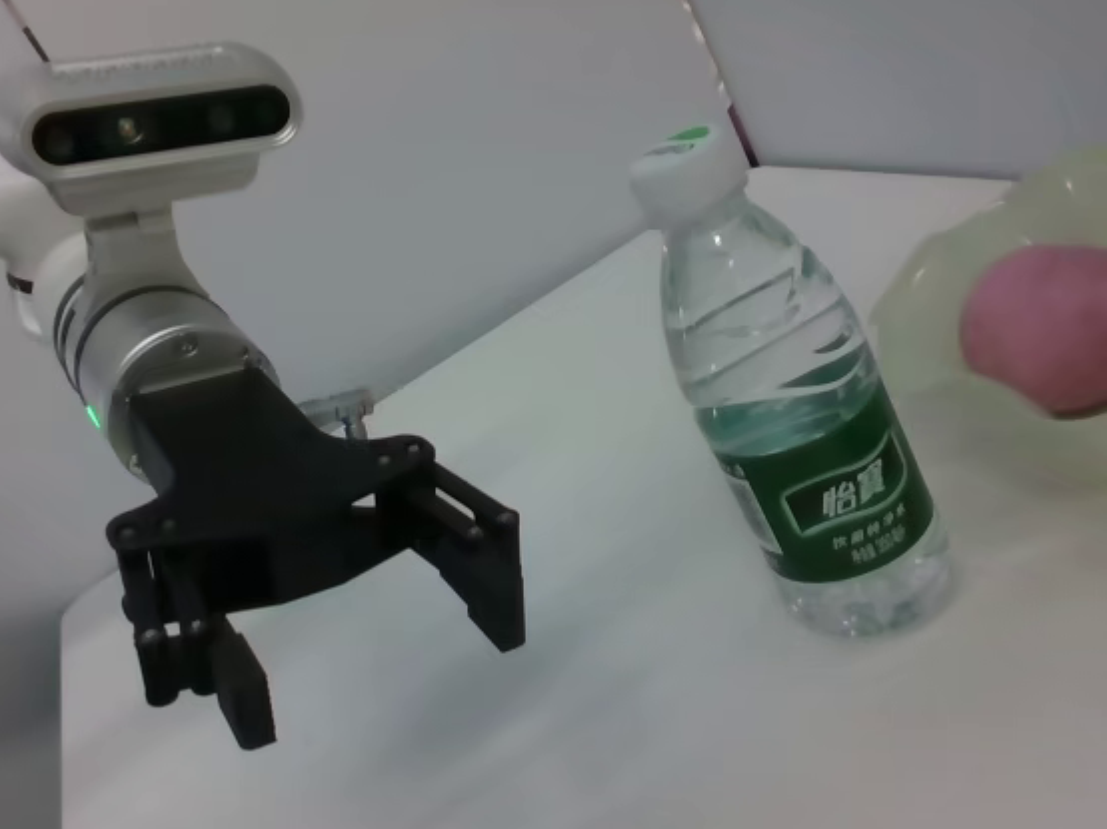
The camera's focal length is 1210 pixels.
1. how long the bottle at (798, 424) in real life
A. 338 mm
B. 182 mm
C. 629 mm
B. 182 mm
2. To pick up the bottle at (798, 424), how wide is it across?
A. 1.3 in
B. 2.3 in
B. 2.3 in
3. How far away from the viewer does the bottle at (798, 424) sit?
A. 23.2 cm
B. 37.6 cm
B. 37.6 cm
